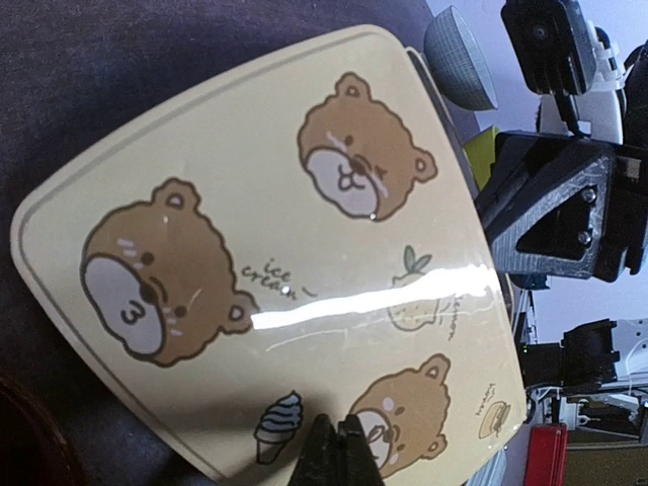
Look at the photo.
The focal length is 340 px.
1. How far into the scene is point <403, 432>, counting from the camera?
approximately 10.3 cm
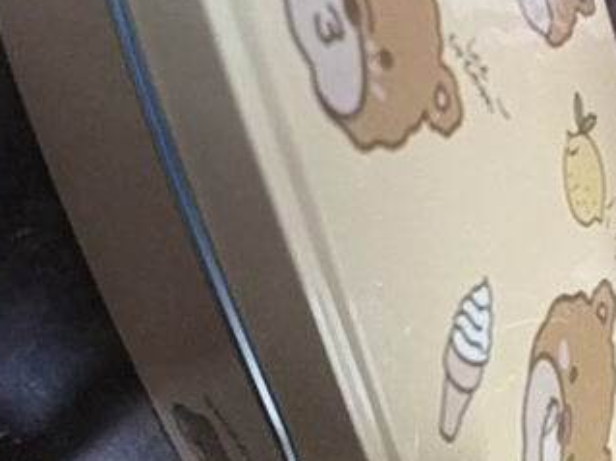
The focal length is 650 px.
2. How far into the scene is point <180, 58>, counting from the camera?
approximately 6.7 cm
